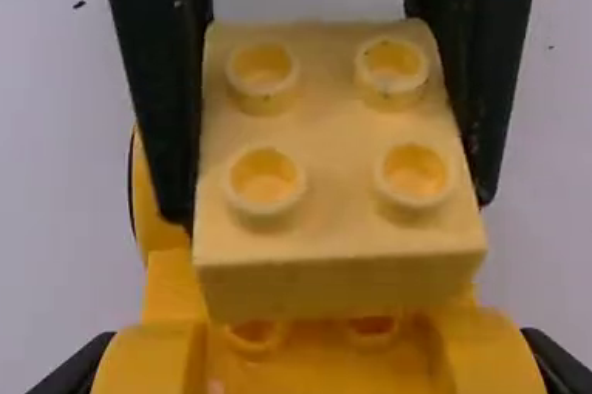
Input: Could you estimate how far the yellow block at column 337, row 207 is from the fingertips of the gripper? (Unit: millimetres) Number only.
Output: 37
